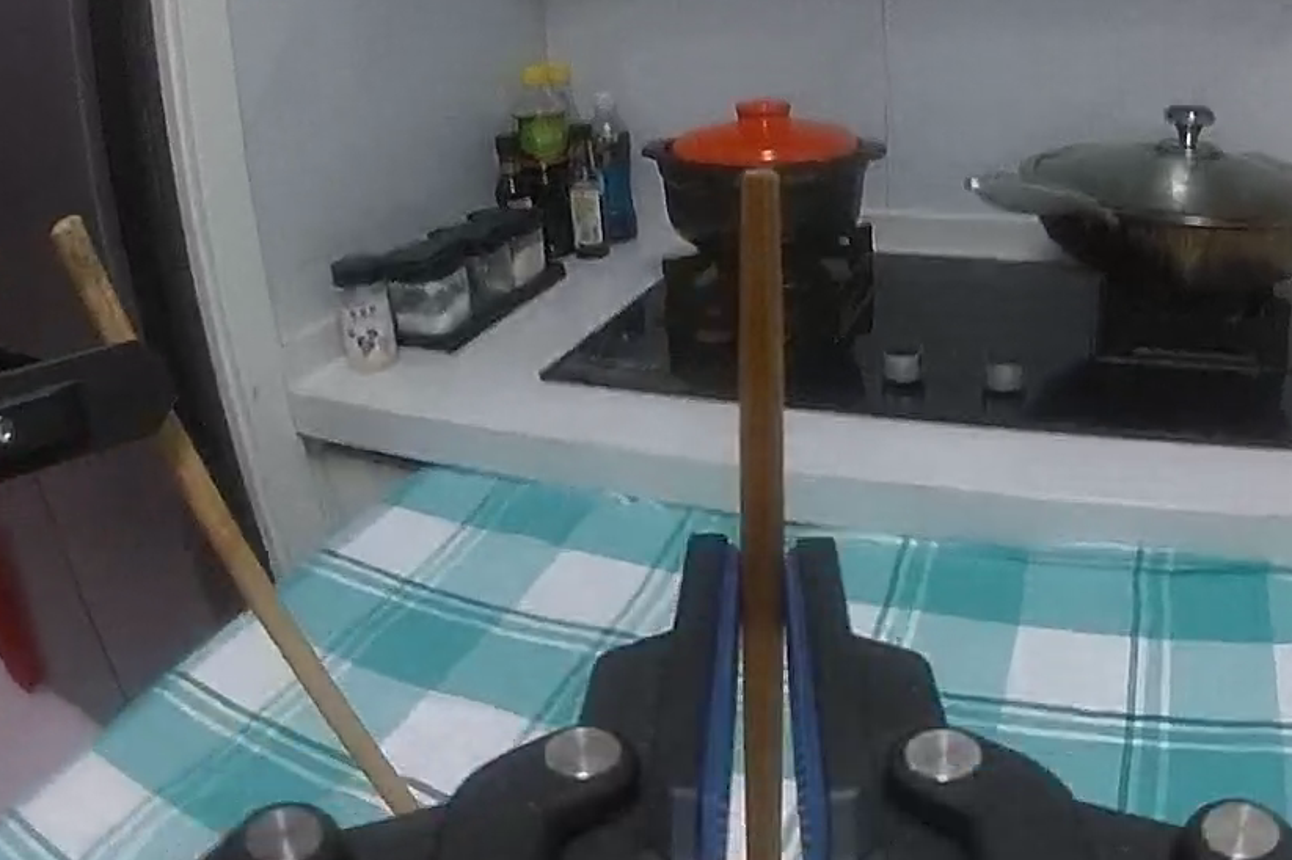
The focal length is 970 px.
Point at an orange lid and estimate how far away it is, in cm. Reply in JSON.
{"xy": [757, 137], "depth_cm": 93.1}
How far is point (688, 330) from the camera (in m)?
0.945
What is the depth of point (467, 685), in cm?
56.8
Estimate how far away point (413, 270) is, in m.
0.929
